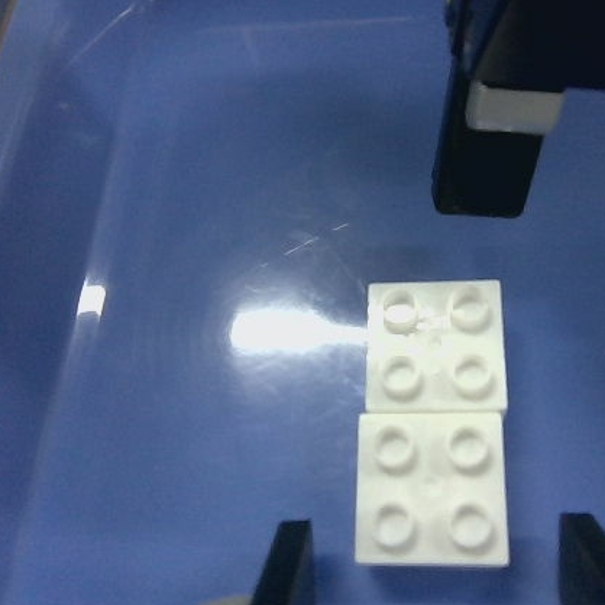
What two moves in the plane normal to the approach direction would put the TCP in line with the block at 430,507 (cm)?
left: 0.3 / up: 1.9

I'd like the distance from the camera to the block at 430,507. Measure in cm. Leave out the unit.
14.0

